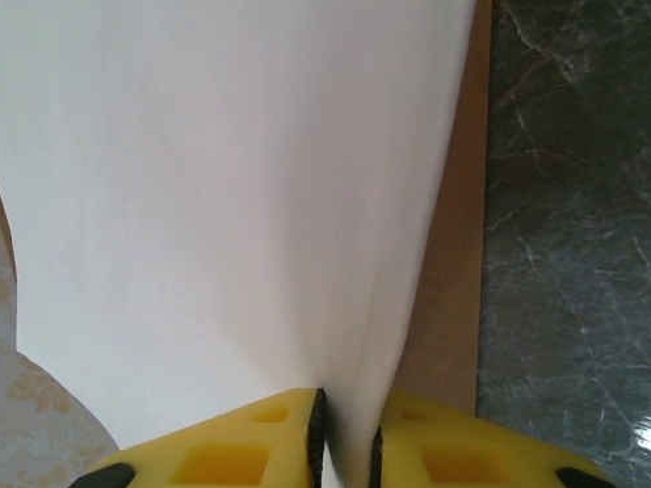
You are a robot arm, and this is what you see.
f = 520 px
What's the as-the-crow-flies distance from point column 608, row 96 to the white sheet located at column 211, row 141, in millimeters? ~83 millimeters
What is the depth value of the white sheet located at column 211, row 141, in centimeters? ~12 centimeters
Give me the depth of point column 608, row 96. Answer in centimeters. ~10 centimeters
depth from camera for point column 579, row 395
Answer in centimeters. ~12 centimeters
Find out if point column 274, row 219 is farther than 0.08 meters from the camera yes
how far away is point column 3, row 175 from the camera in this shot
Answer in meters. ~0.20 meters
